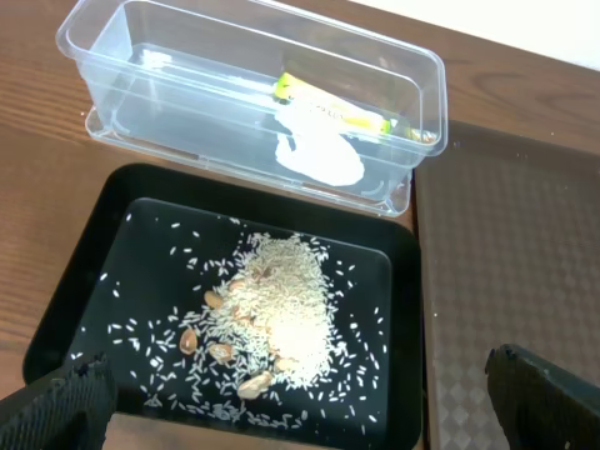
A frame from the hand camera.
Prompt: Give me the depth of the black tray at pixel 154,198.
Response: 367 mm

Prompt: What's the distance to the rectangular tray at pixel 551,276 from the camera position?
Response: 420 mm

Prompt: In this wrist-cam shot, is the black tray at pixel 154,198 on the left or the right side of the fingers?
Response: left

Prompt: In the left-right direction, how far is the rectangular tray at pixel 551,276 from the fingers?
Response: right 265 mm

